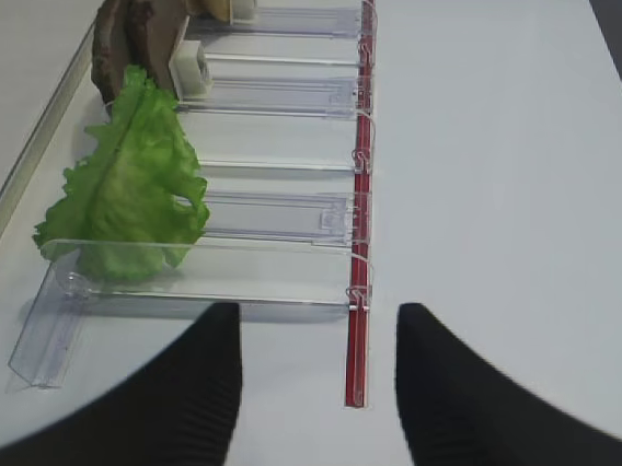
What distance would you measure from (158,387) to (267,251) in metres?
0.25

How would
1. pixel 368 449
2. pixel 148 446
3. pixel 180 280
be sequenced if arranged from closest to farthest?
pixel 148 446 < pixel 368 449 < pixel 180 280

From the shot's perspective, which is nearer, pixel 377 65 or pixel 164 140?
pixel 164 140

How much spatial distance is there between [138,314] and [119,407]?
25.3cm

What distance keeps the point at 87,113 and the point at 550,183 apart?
0.34 meters

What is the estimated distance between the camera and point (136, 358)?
0.992 ft

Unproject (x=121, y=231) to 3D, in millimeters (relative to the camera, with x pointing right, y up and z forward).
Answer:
(-101, 1, 288)

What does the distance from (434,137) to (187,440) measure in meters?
0.34

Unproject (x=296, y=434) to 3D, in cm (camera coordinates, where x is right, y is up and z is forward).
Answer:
(-0.7, -10.1, 27.3)

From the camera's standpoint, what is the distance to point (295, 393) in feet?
0.94

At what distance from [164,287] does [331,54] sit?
0.24m

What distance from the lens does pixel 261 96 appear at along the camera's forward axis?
0.42 metres

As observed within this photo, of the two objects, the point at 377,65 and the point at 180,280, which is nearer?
the point at 180,280

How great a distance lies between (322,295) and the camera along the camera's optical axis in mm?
311

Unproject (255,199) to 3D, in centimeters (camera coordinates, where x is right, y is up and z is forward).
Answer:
(-3.7, 2.2, 35.8)

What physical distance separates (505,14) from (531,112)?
0.403 feet

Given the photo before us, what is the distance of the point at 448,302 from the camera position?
313mm

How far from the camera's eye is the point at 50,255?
0.935 ft

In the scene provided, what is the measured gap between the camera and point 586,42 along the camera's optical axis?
44.8 cm

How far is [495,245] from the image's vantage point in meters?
0.33

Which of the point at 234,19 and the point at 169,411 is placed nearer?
the point at 169,411

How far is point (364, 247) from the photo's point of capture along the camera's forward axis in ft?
1.05

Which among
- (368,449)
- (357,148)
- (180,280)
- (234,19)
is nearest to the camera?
(368,449)
